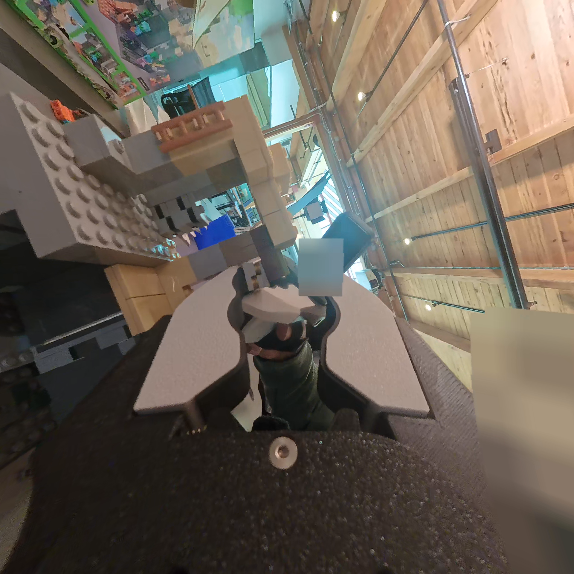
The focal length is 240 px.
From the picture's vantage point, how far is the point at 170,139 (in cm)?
10.1

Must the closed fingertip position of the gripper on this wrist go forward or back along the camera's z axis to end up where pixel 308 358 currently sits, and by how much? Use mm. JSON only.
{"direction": "forward", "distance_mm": 180}

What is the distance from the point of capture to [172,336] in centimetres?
8.1

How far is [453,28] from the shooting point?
216.2 centimetres

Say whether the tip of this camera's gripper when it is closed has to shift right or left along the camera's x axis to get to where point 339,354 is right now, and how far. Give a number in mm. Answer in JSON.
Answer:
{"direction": "right", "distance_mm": 18}

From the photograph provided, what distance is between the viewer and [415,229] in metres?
4.18

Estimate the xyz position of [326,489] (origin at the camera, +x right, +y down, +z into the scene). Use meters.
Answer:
(0.007, 0.037, 0.044)

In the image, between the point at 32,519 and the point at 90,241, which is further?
the point at 90,241

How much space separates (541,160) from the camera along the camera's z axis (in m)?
2.15

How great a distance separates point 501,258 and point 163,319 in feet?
10.43

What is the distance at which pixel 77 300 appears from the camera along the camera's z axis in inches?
5.51

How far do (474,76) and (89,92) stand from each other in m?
3.49

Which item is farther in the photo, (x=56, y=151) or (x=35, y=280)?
(x=35, y=280)

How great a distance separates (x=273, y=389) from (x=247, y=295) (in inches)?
9.25

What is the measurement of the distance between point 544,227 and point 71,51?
3413 mm

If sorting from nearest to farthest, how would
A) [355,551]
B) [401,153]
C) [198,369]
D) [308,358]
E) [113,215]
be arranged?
1. [355,551]
2. [198,369]
3. [113,215]
4. [308,358]
5. [401,153]

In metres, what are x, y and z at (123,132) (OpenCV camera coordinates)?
(-0.280, -0.264, 0.412)

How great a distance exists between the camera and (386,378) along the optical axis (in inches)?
2.72

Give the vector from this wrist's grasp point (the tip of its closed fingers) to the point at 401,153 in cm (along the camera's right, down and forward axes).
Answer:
(181.4, -210.8, 368.4)

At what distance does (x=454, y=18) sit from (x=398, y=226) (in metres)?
2.87

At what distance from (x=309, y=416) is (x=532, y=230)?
3266 millimetres

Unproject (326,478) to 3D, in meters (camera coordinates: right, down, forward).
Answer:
(0.008, 0.036, 0.046)

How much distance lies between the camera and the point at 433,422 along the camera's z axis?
0.194 feet

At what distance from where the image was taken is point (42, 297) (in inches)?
5.42

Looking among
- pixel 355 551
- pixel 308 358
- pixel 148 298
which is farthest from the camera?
pixel 308 358

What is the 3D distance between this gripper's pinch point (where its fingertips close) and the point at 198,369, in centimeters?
8.4
